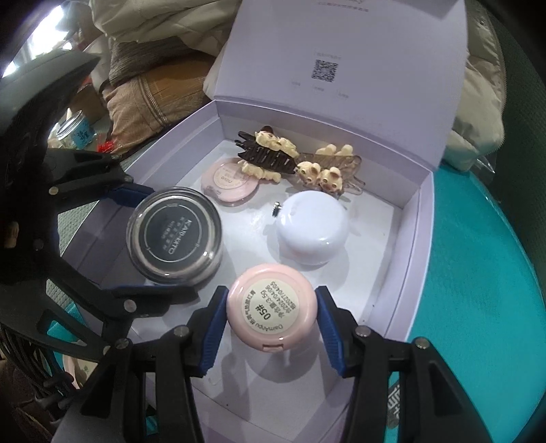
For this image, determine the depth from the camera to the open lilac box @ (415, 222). 12.6cm
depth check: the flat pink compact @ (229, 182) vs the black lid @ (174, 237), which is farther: the flat pink compact
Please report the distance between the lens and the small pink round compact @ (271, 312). 9.6cm
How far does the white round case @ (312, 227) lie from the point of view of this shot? 12.6cm
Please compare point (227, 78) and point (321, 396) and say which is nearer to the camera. point (321, 396)
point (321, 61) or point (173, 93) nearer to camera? point (321, 61)
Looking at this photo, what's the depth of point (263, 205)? 17.5cm
